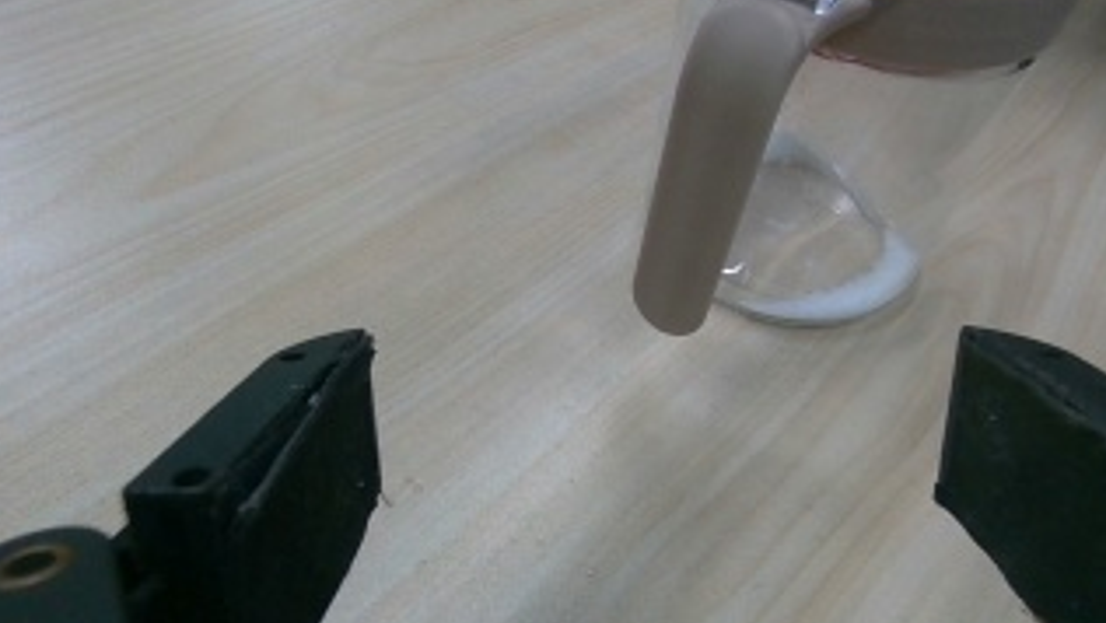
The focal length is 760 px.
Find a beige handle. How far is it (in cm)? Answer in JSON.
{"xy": [757, 33], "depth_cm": 12.0}
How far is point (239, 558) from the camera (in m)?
0.06
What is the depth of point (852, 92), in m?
0.15
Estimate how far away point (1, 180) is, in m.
0.20
